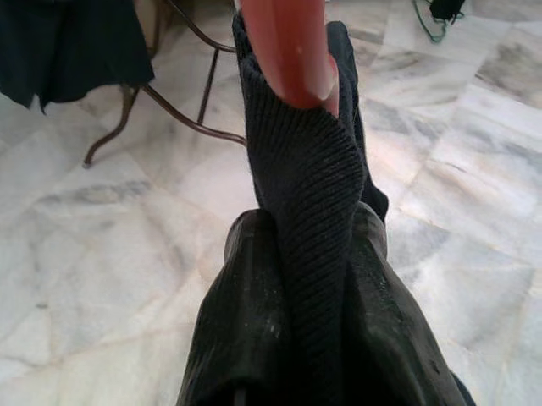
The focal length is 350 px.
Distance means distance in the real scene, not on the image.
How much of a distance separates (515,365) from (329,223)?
786 mm

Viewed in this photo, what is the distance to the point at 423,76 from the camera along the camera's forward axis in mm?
1117

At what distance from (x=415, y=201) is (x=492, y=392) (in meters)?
0.424

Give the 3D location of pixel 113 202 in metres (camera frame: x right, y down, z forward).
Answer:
(-0.469, 0.004, 0.989)

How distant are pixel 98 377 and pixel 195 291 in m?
0.272

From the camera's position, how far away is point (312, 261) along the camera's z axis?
0.058m

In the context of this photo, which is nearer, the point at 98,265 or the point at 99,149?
the point at 98,265

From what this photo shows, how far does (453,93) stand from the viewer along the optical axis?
1049mm

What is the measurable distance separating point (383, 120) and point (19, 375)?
1.149 meters

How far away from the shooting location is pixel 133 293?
82.3cm

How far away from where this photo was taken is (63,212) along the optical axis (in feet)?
3.290

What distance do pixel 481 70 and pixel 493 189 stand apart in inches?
18.80

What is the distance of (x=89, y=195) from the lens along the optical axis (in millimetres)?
1023

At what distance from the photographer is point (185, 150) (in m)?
1.070

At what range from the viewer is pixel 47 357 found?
2.568 feet

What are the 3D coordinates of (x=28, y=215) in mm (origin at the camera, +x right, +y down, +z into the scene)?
(-747, 43, 1023)

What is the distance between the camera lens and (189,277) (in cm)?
82.2

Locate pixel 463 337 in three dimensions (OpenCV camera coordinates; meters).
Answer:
(0.376, 0.271, 0.671)

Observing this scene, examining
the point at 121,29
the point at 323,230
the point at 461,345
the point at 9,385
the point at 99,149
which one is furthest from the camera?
the point at 99,149

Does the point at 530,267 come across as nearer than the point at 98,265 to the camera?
Yes

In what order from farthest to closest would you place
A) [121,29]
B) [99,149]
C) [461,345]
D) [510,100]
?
1. [99,149]
2. [510,100]
3. [461,345]
4. [121,29]

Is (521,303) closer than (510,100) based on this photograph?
Yes

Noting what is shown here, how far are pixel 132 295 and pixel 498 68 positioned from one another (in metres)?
1.271
